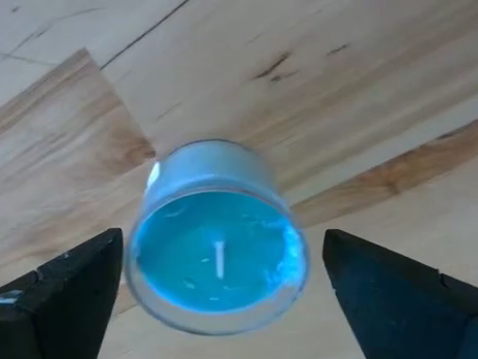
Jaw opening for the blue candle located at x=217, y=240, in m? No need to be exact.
0.05 m
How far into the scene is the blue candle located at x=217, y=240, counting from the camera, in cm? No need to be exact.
10 cm
